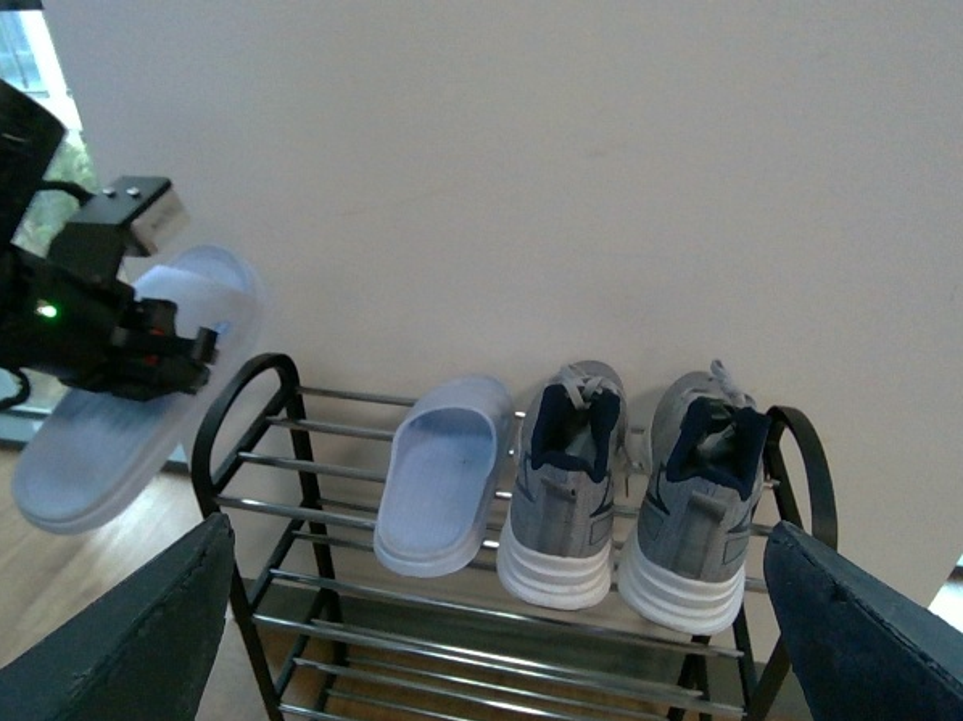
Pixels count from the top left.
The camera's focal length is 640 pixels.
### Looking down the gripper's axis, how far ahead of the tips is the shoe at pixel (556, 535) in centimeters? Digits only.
26.3

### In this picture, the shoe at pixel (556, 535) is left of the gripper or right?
right

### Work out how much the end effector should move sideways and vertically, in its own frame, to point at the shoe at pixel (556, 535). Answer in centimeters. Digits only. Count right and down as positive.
[6.7, 24.0]

